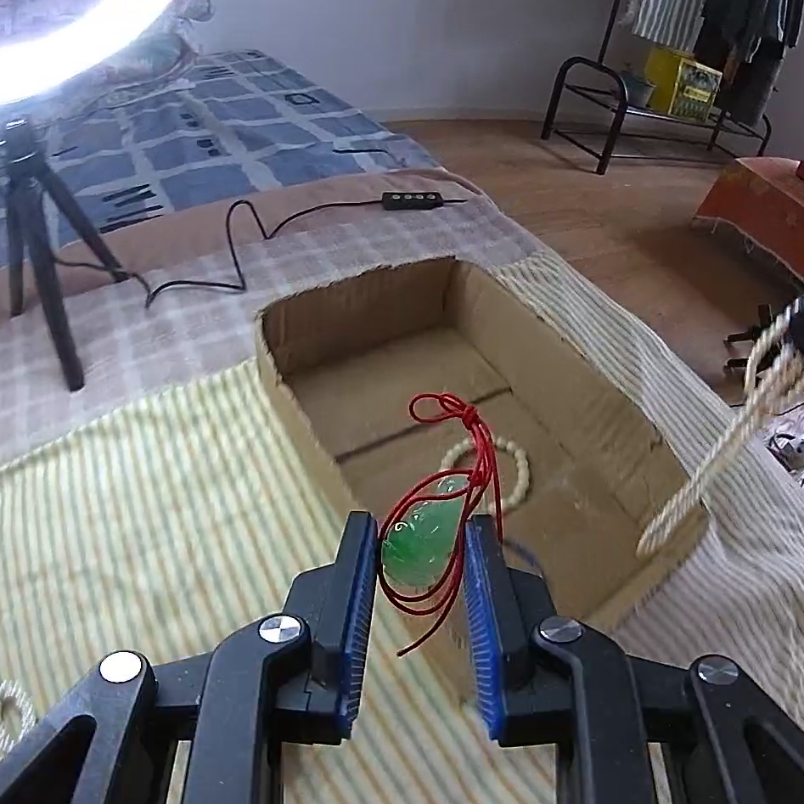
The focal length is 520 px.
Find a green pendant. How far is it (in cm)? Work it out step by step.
Pixel: (416, 548)
Endpoints: (391, 529), (451, 554)
Span in pixels = sqrt((451 - 391)^2 + (554 - 529)^2) = 65 px
Real span: about 1.5 cm
Depth = focal length * real span / span in pixels = 520 * 1.5 / 65 = 12.0 cm
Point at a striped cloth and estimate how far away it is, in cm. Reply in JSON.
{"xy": [157, 529], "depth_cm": 26.9}
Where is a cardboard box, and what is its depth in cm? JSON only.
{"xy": [345, 353], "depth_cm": 37.3}
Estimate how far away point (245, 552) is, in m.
0.270
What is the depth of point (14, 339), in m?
0.348
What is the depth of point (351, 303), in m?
0.353
